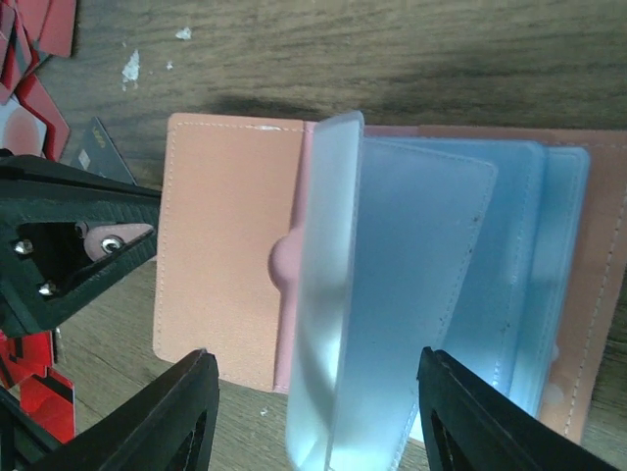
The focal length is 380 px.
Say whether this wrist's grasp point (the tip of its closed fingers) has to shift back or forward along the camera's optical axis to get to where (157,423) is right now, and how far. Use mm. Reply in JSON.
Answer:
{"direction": "back", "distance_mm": 30}

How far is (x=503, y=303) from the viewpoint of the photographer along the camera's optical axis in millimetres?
103

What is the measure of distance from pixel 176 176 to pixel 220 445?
0.439 ft

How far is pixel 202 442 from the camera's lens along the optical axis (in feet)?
0.291

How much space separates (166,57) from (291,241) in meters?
0.121

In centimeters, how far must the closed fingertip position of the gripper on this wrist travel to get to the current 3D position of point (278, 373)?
5.5

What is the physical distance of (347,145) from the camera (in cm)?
9.8

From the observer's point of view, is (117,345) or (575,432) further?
(117,345)

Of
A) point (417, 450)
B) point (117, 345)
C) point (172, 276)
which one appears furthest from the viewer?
point (117, 345)

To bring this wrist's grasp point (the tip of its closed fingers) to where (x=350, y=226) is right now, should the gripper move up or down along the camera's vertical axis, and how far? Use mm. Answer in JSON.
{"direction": "up", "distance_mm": 37}

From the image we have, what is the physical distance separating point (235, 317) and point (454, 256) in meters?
0.086

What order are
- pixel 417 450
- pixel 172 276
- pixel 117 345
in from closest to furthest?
pixel 417 450, pixel 172 276, pixel 117 345

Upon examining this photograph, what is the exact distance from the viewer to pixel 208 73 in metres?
0.173

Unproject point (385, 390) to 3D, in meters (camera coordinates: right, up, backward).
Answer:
(0.020, -0.041, -0.101)

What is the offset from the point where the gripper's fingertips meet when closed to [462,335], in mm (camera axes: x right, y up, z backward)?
(40, 7, -10)

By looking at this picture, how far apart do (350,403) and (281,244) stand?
0.060 m

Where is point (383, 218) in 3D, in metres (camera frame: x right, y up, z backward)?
(0.019, 0.005, -0.103)

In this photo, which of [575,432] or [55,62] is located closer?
[575,432]

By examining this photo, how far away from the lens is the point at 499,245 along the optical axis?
0.102 m

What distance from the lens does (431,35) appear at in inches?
4.74

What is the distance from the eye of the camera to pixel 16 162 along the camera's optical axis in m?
0.161

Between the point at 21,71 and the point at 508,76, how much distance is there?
11.90 inches

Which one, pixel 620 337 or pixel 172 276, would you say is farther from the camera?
pixel 172 276

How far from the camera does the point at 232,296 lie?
147 mm

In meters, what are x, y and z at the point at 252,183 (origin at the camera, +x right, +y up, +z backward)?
(-0.022, 0.019, -0.142)

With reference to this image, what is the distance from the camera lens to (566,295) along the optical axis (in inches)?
4.11

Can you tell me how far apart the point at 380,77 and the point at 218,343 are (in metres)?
0.116
